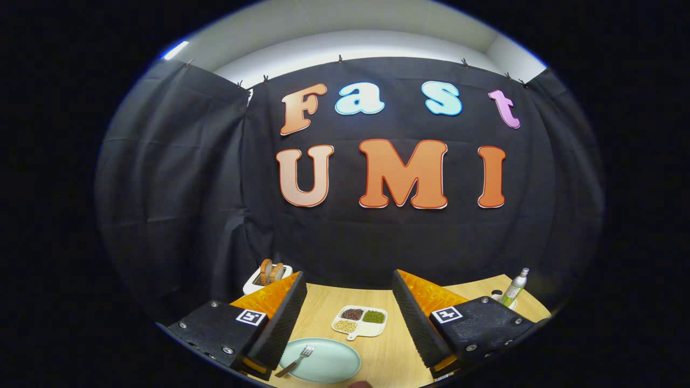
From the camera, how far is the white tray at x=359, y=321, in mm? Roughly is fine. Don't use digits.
four hundred fourteen millimetres

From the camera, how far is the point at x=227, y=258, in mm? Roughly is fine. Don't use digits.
seven hundred forty-five millimetres

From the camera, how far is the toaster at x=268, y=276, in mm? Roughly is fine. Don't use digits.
four hundred thirty-three millimetres

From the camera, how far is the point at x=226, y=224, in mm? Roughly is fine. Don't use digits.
seven hundred eighty-six millimetres

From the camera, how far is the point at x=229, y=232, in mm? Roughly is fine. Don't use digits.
seven hundred eighty-one millimetres

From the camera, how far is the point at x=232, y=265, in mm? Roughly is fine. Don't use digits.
seven hundred seventy millimetres

